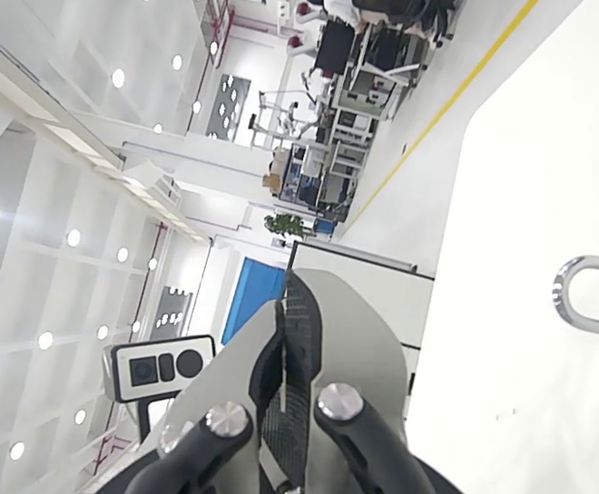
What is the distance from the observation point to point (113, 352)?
0.242 m

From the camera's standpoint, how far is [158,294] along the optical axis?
610.3 centimetres

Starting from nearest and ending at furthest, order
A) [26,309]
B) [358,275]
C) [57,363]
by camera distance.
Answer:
1. [358,275]
2. [26,309]
3. [57,363]

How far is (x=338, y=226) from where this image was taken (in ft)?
19.541

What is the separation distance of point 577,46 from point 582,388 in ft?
0.896

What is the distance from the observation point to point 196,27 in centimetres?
623.7

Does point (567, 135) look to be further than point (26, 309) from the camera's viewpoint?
No

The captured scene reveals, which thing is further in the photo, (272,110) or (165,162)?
(272,110)

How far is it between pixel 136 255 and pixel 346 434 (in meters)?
6.384

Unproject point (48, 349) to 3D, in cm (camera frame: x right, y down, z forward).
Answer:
(-275.9, 109.6, 442.5)

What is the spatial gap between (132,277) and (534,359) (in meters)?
6.197

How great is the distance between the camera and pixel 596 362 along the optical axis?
25.4cm

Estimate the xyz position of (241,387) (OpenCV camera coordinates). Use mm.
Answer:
(-13, 31, 95)

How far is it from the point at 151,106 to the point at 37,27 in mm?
2172

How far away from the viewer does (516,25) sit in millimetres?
2502

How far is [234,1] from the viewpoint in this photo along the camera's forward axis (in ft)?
21.110

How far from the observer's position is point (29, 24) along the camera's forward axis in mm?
3497

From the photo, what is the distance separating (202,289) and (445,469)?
592.9 centimetres

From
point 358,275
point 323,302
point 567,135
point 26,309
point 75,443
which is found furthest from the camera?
point 75,443

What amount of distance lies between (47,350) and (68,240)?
4.082 ft

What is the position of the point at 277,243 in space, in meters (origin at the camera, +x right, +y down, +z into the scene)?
(-0.295, -0.077, 6.157)

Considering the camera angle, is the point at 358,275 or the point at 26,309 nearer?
the point at 358,275

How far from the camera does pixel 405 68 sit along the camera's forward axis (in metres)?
4.346
